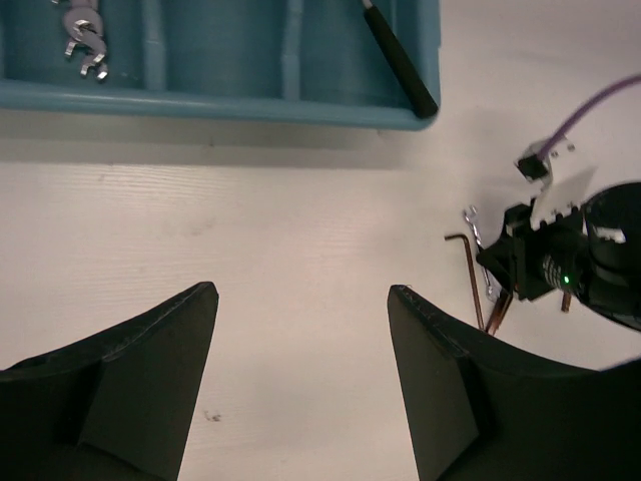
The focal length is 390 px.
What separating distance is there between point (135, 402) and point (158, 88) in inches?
12.19

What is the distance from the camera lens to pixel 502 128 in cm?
49.8

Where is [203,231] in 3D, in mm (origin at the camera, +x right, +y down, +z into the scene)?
(-112, -15, 389)

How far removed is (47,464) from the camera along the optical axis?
0.062 m

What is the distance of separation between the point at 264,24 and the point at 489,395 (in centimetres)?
41.9

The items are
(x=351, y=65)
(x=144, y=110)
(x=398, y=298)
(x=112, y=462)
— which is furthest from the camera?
(x=351, y=65)

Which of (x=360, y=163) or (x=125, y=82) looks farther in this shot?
(x=360, y=163)

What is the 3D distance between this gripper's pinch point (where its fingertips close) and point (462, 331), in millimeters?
68

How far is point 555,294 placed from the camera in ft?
1.694

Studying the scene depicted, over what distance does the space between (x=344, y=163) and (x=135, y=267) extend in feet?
0.786

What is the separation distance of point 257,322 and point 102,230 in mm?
172

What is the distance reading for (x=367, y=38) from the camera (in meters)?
0.425

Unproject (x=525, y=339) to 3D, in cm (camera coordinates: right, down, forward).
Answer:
(26.9, 11.9, 50.0)

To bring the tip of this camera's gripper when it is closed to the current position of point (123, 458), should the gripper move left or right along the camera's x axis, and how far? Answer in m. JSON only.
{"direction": "left", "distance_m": 0.035}

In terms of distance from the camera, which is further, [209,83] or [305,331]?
[305,331]

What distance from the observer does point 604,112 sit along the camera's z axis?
0.550 metres

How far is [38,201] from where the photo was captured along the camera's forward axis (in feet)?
1.143

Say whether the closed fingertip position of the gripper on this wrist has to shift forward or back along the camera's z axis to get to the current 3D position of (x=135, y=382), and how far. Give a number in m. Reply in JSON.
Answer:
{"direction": "back", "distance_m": 0.064}

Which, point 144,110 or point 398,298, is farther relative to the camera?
point 144,110

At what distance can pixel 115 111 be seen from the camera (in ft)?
0.955

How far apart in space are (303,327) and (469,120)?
32.3 cm

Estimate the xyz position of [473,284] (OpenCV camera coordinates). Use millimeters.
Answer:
(191, 46, 477)

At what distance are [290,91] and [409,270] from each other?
234 mm

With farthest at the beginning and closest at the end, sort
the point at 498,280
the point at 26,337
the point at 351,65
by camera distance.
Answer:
the point at 498,280
the point at 351,65
the point at 26,337

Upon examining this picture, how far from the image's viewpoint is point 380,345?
44.2 centimetres

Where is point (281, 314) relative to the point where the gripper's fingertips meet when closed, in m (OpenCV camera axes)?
(-0.031, 0.054, 0.261)

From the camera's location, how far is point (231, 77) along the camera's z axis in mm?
386
